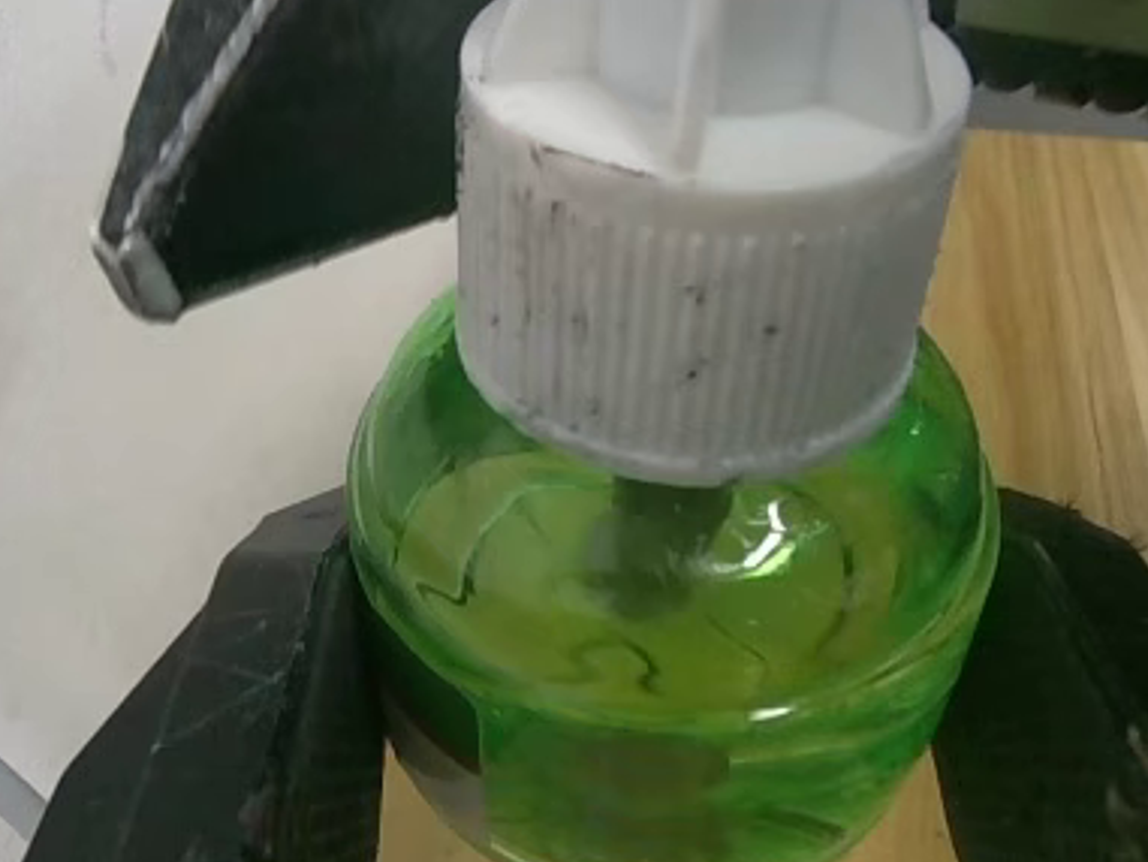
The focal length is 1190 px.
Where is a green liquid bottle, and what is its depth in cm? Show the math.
Location: (661, 691)
Edge pixels: (368, 591), (969, 637)
Size in the image = √((969 − 368)² + (637 − 591)²) = 603 px
Actual size ≈ 3.6 cm
Depth = focal length × actual size / size in the image = 1190 × 3.6 / 603 = 7.1 cm
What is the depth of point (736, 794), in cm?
7.0
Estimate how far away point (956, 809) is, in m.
0.082
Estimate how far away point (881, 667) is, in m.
0.067
